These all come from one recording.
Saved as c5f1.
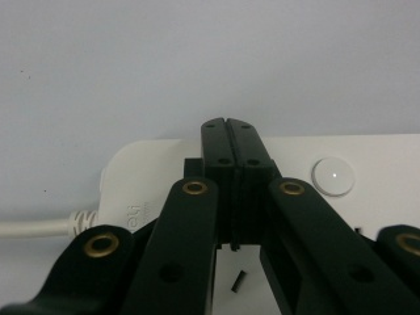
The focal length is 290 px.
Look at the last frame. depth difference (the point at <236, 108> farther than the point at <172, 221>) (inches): 4
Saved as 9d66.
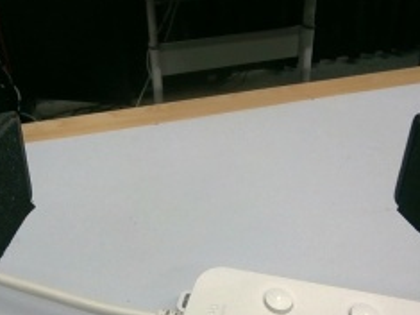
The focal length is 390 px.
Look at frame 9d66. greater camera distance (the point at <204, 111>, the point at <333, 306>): point at <204, 111>
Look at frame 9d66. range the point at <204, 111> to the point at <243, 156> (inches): 8
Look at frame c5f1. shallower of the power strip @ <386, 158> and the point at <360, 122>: power strip @ <386, 158>
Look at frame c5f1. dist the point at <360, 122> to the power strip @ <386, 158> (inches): 2
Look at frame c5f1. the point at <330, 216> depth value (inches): 3
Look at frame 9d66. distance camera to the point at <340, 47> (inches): 105
